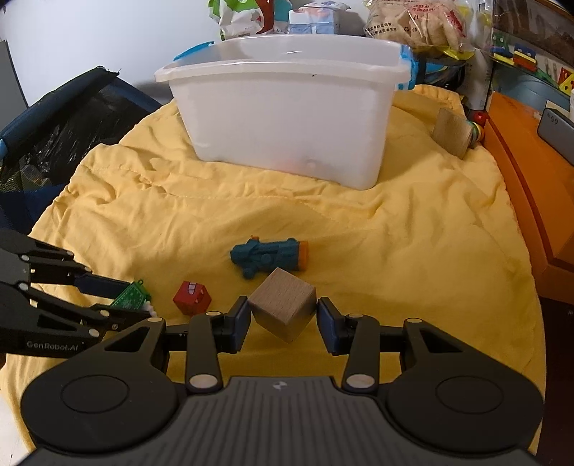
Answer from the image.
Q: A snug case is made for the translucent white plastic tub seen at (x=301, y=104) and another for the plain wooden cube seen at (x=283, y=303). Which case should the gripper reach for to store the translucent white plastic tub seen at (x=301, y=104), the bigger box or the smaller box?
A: the bigger box
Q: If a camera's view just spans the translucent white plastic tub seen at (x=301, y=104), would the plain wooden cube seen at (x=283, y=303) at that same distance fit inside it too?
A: yes
